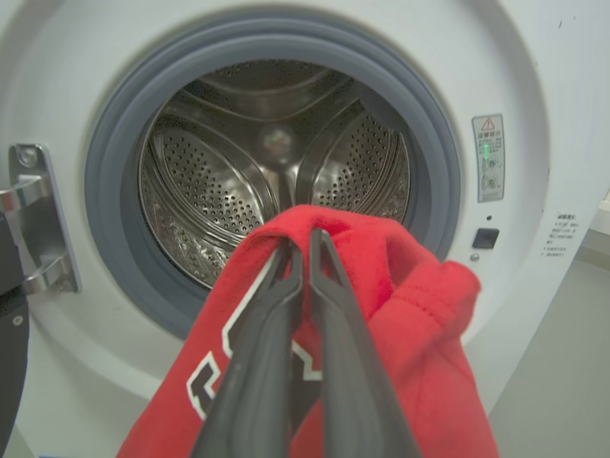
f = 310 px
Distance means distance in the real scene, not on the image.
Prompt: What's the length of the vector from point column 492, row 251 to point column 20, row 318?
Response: 433 millimeters

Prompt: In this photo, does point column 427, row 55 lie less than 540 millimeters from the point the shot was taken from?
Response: yes

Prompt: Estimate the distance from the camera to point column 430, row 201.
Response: 295 millimeters

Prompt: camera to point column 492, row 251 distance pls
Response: 320 millimeters

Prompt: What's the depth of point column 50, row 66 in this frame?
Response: 221 millimeters

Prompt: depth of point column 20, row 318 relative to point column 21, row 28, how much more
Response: 52 millimeters

